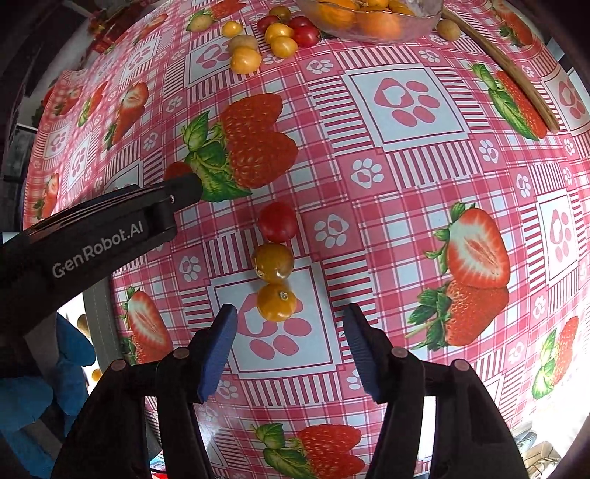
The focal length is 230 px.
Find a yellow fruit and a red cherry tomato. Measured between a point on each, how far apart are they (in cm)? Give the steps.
Yellow fruit: pixel (244, 62), depth ~ 12.1 cm
Red cherry tomato: pixel (277, 220), depth ~ 11.5 cm
Offset in the image plane ~ 12.6 cm
Depth offset = 12.1 - 11.5 = 0.6 cm
Distance = sqrt(offset in the image plane**2 + depth offset**2) = sqrt(12.6**2 + 0.6**2) = 12.6 cm
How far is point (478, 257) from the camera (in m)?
0.103
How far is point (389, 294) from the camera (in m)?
0.118
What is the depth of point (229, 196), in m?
0.139
